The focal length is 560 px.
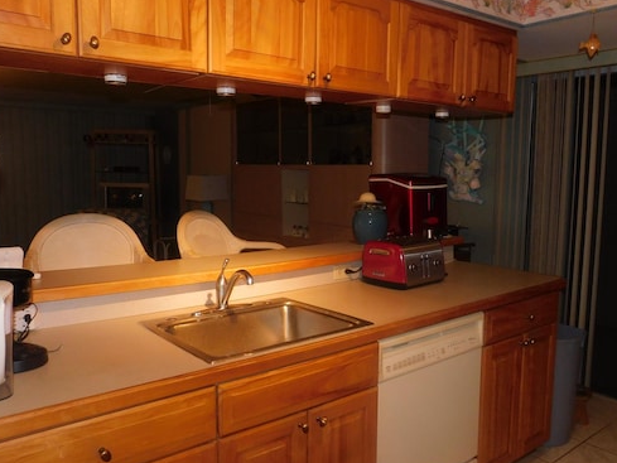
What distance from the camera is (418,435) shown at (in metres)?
2.13

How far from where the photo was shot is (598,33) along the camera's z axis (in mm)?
2935

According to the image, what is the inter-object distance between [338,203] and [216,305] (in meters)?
2.12

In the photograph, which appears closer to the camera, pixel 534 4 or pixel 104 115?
pixel 534 4

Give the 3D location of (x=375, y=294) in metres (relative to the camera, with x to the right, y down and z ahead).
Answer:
(0.29, 0.27, 2.41)

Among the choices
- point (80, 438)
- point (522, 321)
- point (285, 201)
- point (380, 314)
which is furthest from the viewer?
point (285, 201)

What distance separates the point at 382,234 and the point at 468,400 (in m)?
0.91

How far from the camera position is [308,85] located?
7.06 ft

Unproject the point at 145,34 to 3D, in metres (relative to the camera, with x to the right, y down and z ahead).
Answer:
(-0.50, -0.61, 1.75)

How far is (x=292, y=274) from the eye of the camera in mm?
2468

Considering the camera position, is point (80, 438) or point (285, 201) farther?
point (285, 201)

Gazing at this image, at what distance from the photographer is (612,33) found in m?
2.92

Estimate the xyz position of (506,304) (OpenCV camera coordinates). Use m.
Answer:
(0.87, 0.32, 2.42)

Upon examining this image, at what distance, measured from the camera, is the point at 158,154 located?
280 inches

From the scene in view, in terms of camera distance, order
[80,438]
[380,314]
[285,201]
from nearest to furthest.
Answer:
1. [80,438]
2. [380,314]
3. [285,201]

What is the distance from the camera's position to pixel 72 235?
2.72 m

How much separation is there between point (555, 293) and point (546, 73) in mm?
1622

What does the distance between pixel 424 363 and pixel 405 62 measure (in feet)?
4.26

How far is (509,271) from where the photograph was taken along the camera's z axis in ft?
9.64

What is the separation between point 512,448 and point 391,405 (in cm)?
93

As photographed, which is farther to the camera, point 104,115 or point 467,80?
point 104,115

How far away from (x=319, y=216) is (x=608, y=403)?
2.32 metres

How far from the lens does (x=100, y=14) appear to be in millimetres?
1670
